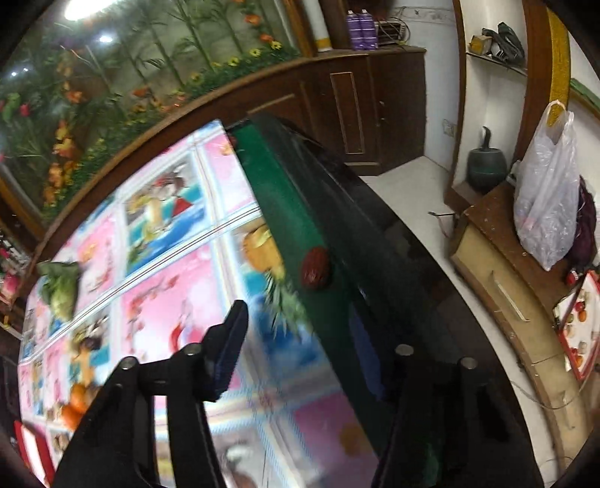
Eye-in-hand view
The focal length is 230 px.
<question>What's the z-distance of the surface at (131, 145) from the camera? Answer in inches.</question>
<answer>28.8 inches.</answer>
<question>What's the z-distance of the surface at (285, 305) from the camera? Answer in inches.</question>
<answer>5.4 inches.</answer>
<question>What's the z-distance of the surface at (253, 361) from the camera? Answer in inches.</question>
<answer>4.7 inches.</answer>
